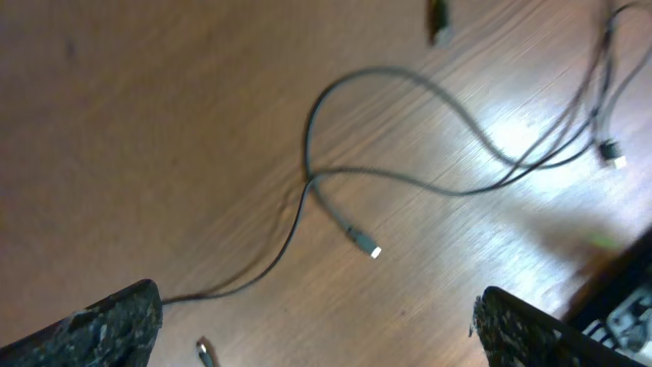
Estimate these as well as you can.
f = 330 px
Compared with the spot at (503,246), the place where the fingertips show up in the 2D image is lower.
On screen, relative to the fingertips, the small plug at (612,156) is higher.
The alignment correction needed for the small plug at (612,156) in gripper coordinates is 32.1 centimetres to the right and 6.2 centimetres down.
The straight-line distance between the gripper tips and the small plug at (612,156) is 42.7 centimetres.
